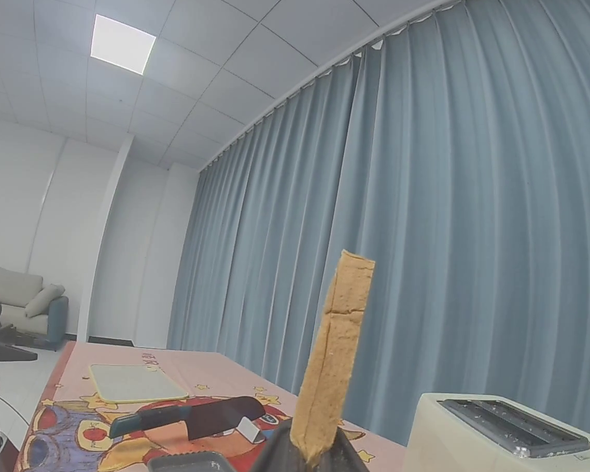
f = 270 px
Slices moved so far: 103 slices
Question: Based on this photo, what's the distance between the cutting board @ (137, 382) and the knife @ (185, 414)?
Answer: Roughly 0.30 m

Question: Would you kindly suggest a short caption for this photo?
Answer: Robot gripper at a kitchen-style table

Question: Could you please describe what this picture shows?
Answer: A gripper holds up what looks like a slice of bread over a table with a colourful cartoon cloth, a dark-bladed knife, a pale board and a cream toaster, with blue-grey curtains behind.

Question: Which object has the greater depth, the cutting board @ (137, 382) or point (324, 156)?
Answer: Point (324, 156)

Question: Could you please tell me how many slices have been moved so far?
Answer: So far, 103 slices have been moved.

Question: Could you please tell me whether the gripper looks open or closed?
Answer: Closed around an item

